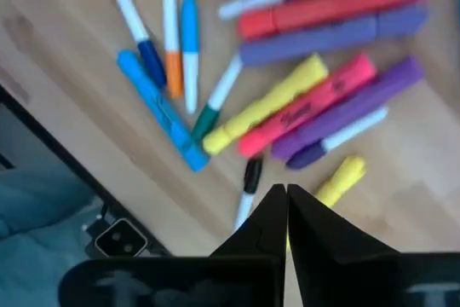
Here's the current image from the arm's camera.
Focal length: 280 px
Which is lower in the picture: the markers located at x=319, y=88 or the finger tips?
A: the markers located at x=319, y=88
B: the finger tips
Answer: B
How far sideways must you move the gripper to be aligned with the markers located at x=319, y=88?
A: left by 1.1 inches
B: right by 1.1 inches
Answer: B
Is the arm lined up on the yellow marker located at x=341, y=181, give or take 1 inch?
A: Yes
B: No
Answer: B
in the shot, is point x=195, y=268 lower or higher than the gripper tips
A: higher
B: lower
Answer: B
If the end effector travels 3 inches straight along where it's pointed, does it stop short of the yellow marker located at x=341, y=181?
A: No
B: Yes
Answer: B
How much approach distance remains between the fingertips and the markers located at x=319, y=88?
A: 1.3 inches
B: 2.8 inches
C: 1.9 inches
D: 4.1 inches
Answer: D
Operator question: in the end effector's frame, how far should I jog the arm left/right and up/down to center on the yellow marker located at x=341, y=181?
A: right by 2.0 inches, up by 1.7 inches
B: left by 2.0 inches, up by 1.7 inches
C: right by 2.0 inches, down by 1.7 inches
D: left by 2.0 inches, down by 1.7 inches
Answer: C
